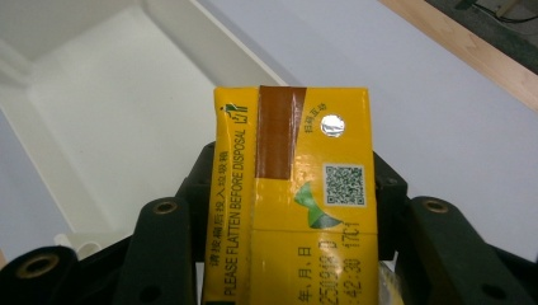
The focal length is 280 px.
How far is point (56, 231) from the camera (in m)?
0.258
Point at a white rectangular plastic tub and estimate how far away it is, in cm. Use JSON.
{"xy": [114, 66], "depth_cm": 32.5}
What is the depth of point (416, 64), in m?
0.323
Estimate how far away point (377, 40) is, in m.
0.338
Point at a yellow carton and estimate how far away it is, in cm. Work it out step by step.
Location: (307, 256)
Edges: (225, 195), (373, 195)
Size in pixels = 373 - 225 = 148 px
True size ≈ 3.9 cm
Distance from the camera = focal length × true size / size in pixels = 280 × 3.9 / 148 = 7.4 cm
